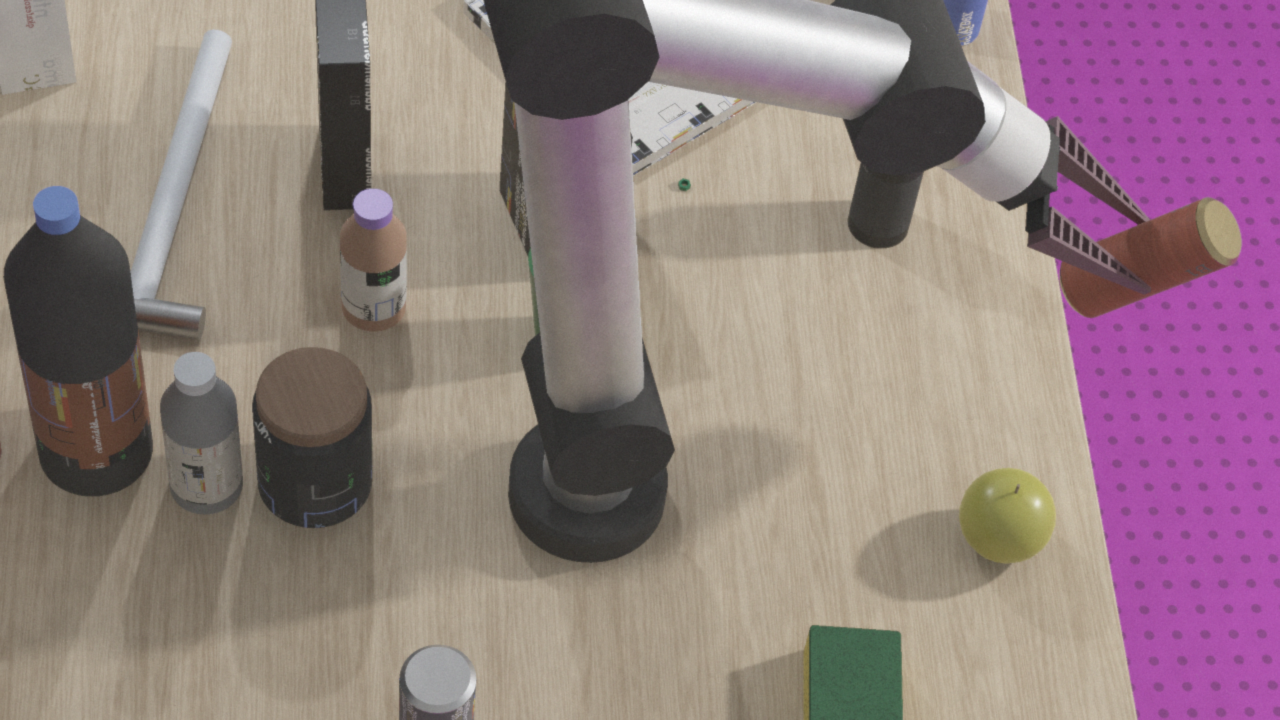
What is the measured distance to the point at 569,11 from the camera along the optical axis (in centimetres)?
155.1

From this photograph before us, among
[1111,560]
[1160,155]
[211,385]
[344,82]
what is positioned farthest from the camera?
[1160,155]

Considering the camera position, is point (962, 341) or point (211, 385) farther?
point (962, 341)

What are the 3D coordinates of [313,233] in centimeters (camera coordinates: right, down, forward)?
(-27.0, -10.5, 222.5)

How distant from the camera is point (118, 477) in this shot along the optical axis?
6.745 ft

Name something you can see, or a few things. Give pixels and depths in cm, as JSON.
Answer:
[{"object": "box", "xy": [343, 100], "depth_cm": 212.5}, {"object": "hammer", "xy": [174, 198], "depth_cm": 220.5}]

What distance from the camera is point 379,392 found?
2.141 metres

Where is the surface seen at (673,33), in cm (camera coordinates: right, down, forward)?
(2.0, -19.9, 163.6)

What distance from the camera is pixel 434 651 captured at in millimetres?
1863

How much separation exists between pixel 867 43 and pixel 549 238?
0.246 m

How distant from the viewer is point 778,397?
2.168 m

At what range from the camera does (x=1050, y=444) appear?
7.096 feet

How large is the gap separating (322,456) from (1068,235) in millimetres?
566

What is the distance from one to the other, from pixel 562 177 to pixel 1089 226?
1.675 meters

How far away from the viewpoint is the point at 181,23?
7.686 ft

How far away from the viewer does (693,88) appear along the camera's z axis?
5.585ft

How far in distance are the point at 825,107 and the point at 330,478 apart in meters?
0.491

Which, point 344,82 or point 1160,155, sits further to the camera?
point 1160,155
